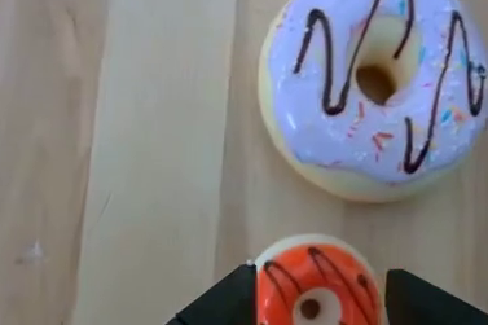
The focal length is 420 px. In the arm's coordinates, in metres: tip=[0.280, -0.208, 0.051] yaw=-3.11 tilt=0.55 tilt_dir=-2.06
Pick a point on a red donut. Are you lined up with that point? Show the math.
Red donut: at (313, 308)
Where the gripper would land: (300, 281)
Gap right in the image ~ 0.005 m
Gap up in the image ~ -0.009 m
Image right, in the arm's axes = (cos(yaw), sin(yaw)) = (cos(-3.11), sin(-3.11)) = (-1.000, -0.032)
Image up, in the arm's axes = (-sin(yaw), cos(yaw)) = (0.032, -1.000)
Move = gap right * image right + gap up * image up = 0.005 * (-1.000, -0.032) + (-0.009) * (0.032, -1.000) = (-0.005, 0.009) m
New position = tip + move = (0.280, -0.208) + (-0.005, 0.009) = (0.275, -0.199) m
Length of the move = sqrt((-0.005)**2 + 0.009**2) = 0.010 m
Lined up (within 0.02 m)? 0.010 < 0.02, so yes
